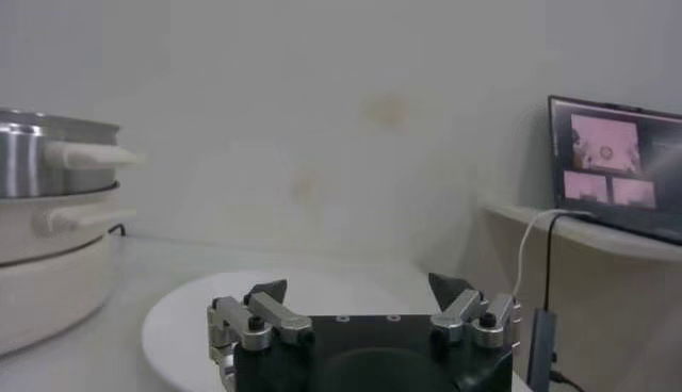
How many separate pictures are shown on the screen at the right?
There are three pictures on the screen.

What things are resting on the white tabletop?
A stacked pot that looks like a steamer and a round white plate are on the tabletop.

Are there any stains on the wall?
Yes, there are faint brownish stains on the wall.

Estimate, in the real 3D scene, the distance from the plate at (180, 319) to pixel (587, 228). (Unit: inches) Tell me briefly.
Just about 22.2 inches.

